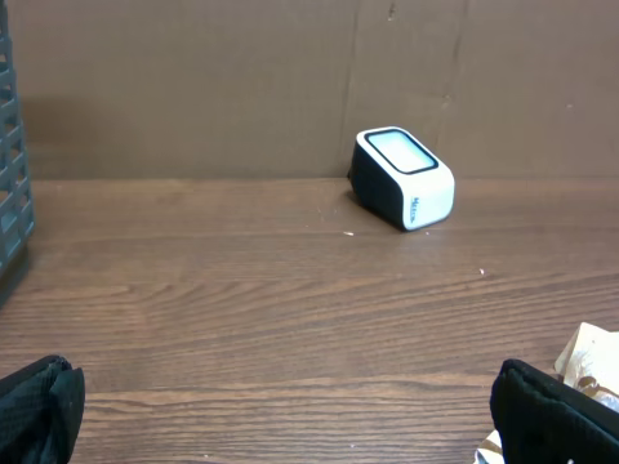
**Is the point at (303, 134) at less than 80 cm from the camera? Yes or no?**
Yes

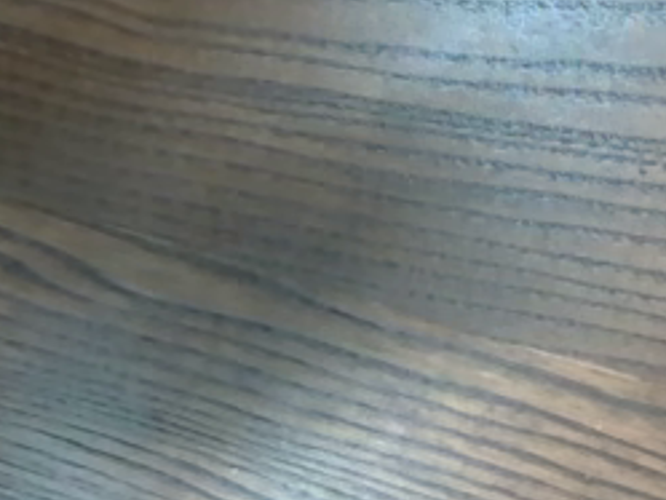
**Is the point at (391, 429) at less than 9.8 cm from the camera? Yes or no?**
No

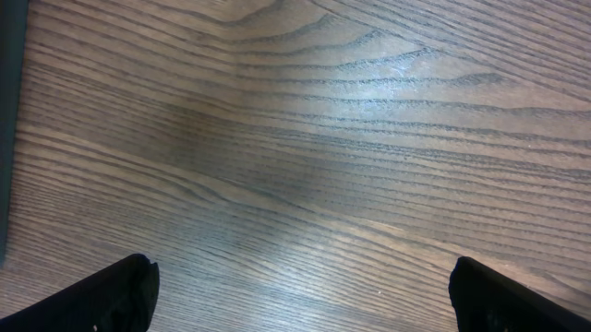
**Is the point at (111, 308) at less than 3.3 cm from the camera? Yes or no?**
No

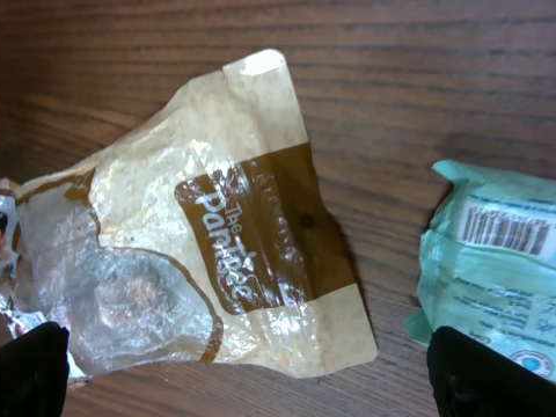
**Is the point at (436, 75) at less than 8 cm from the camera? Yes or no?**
No

